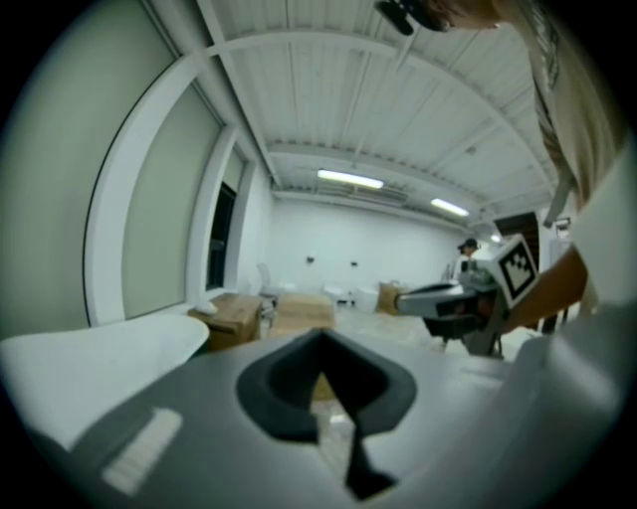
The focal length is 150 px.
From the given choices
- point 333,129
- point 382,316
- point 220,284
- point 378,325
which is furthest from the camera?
point 382,316

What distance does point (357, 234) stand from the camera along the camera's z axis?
150.02 inches

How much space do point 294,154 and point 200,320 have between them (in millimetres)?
2449

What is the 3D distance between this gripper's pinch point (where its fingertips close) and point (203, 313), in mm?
1261

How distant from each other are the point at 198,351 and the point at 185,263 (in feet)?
3.408

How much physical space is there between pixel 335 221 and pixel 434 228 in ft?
10.498

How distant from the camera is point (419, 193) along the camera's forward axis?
307.2 cm

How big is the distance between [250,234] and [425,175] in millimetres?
3355

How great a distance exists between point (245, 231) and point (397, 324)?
3.259 metres

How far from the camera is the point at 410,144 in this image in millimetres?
1725

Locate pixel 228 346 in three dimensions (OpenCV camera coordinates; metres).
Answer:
(-0.646, 0.654, 0.874)

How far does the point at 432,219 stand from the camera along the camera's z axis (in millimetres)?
3665

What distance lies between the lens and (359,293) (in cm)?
338.5

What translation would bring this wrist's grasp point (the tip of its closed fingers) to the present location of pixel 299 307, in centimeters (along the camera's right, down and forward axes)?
(-18.7, 41.7, 117.0)

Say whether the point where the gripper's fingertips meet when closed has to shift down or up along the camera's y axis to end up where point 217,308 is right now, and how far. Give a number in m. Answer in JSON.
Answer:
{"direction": "down", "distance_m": 0.404}

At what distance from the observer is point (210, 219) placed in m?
1.349

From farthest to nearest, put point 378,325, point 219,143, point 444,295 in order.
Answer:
point 378,325, point 219,143, point 444,295

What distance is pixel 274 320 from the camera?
1151 millimetres

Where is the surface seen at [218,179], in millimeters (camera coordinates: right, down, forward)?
(-1084, -811, 1339)

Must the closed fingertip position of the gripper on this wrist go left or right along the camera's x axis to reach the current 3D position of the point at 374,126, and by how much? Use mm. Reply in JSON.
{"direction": "right", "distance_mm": 728}

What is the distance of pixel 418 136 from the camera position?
1525mm

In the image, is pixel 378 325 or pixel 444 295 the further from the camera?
pixel 378 325

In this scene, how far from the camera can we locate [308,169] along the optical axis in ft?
9.336

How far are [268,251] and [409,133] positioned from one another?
11.849ft

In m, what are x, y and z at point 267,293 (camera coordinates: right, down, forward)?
(-0.799, 0.602, 2.196)

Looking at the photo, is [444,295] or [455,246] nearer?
[444,295]

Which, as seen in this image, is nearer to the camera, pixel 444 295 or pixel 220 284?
pixel 444 295
